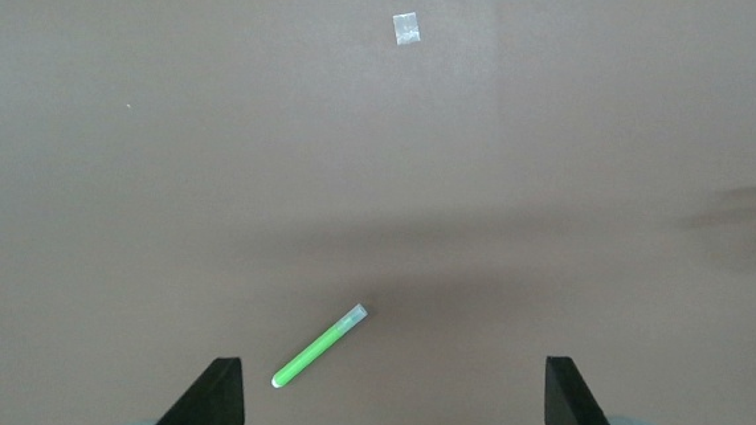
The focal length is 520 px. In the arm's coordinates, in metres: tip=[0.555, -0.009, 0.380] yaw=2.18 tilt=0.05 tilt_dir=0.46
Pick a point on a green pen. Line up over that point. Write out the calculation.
Green pen: at (351, 319)
Spot straight below the gripper: (421, 181)
Gap right in the image ≈ -0.080 m
Gap up in the image ≈ -0.150 m
Image right, in the arm's axes = (cos(yaw), sin(yaw)) = (cos(2.18), sin(2.18)) = (-0.572, 0.820)
Image up, in the arm's axes = (-sin(yaw), cos(yaw)) = (-0.820, -0.572)
Move = gap right × image right + gap up × image up = -0.080 × (-0.572, 0.820) + (-0.150) × (-0.820, -0.572) = (0.169, 0.020) m
Goal = tip + move = (0.555, -0.009) + (0.169, 0.020) = (0.724, 0.011) m
Length of the move = √(0.169² + 0.020²) = 0.170 m
Lined up before the move (within 0.02 m)? 0.170 ≥ 0.02, so no
